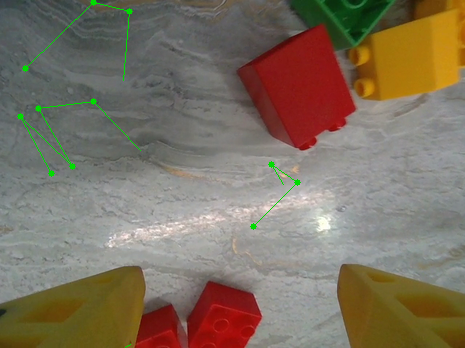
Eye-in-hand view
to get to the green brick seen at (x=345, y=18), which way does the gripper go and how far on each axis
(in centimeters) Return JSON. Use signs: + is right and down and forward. {"right_cm": 4.5, "down_cm": -8.0, "forward_cm": 7.1}
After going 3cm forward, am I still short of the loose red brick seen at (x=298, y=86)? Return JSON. {"result": true}
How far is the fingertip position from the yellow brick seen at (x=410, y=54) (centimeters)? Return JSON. {"result_cm": 12.0}
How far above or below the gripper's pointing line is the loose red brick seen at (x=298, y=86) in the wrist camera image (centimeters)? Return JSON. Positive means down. {"down_cm": -5.4}
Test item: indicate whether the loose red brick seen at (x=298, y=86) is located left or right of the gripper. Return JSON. {"result": "right"}
